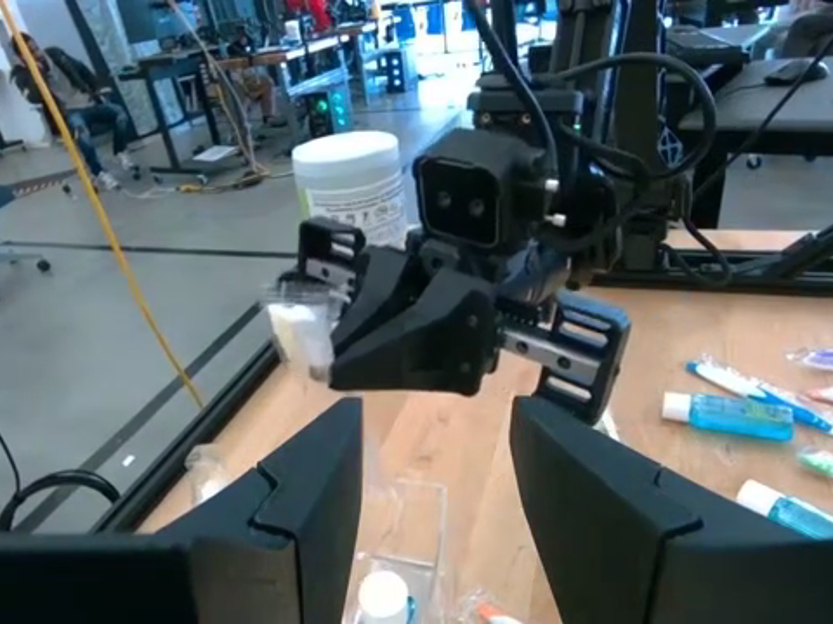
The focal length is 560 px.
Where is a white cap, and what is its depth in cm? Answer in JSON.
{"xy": [384, 590], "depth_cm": 26.5}
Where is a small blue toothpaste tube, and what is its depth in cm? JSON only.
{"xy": [722, 415], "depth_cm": 44.1}
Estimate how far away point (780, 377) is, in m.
0.49
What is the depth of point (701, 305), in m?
0.60
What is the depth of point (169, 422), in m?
1.94
